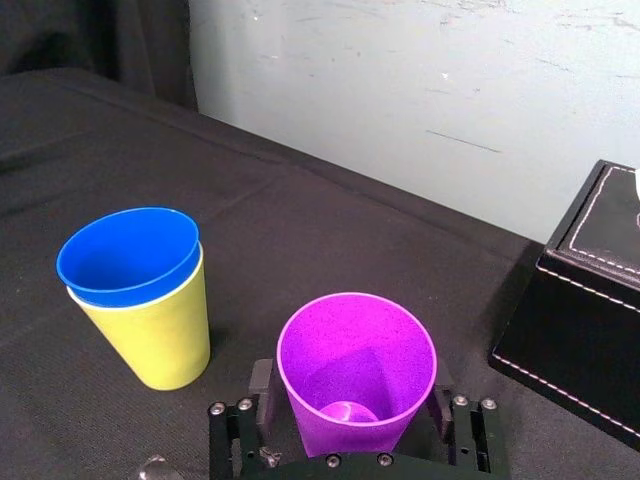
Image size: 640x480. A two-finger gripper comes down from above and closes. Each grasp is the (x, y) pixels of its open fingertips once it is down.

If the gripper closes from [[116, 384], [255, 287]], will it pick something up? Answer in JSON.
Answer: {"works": false, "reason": "slips"}

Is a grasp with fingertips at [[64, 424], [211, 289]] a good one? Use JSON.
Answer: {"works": false, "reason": "finger_hits_object"}

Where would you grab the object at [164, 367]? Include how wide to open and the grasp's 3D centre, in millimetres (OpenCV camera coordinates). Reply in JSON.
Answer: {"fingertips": [[56, 321], [224, 259]], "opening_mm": 85, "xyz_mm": [-92, 22, 205]}

